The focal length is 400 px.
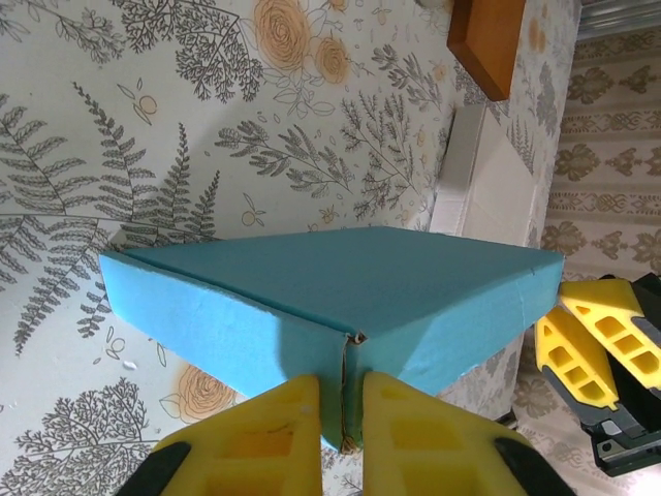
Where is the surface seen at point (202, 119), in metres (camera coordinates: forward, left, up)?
(0.191, 0.063, 0.062)

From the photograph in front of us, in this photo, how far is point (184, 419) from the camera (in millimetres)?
204

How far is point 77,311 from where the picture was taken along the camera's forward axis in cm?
16.1

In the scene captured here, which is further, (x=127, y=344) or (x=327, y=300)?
(x=127, y=344)

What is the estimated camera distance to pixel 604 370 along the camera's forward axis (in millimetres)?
226

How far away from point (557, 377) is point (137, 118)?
0.257m

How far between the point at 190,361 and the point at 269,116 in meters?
0.139

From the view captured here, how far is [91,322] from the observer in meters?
0.165

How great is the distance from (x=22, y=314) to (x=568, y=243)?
75.7 cm

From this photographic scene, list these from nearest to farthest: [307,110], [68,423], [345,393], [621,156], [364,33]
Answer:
[345,393]
[68,423]
[307,110]
[364,33]
[621,156]

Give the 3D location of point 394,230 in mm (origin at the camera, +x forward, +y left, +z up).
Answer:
(276, -41, 12)

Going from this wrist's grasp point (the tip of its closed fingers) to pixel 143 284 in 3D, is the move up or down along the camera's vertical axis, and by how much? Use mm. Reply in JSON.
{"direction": "up", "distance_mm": 21}

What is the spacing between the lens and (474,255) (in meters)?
0.200

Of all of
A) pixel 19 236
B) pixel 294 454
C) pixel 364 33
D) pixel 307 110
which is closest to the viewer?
pixel 294 454

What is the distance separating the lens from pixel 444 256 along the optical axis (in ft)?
0.631

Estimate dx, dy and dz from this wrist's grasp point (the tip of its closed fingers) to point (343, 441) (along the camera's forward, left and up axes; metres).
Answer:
(0.002, 0.000, -0.012)

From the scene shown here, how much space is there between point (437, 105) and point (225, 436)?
0.348 meters

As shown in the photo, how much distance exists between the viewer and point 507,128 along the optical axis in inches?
19.37

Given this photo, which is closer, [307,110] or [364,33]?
[307,110]

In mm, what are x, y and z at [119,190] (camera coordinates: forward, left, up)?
(167, 90, 24)

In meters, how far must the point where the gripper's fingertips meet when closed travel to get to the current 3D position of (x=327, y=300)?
0.028

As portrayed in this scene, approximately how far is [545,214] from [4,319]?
720 millimetres

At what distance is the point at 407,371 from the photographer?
0.351 feet

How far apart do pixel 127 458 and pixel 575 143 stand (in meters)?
0.803

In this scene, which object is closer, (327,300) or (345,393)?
(345,393)

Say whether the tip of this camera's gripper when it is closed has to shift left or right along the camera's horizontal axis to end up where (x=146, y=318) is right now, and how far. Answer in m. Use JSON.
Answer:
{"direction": "left", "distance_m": 0.073}

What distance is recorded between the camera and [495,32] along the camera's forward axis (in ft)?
1.276
